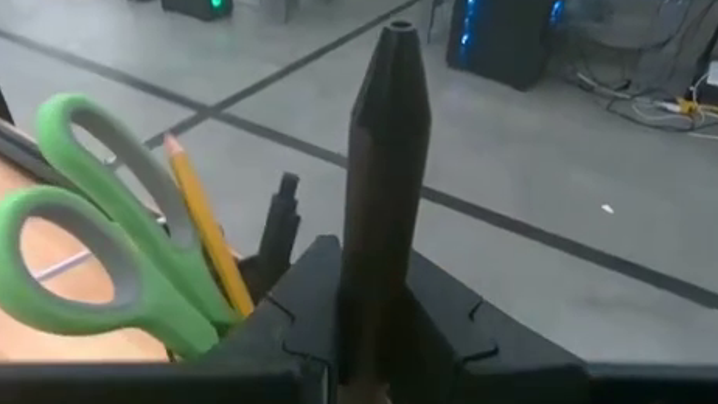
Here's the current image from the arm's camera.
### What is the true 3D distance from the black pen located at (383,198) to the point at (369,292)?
0.6 in

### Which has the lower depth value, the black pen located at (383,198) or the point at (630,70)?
the black pen located at (383,198)

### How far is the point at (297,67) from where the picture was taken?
100.5 in

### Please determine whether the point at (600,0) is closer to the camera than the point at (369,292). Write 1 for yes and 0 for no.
0

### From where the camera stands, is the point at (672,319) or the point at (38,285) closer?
the point at (38,285)

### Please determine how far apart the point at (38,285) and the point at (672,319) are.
64.0 in

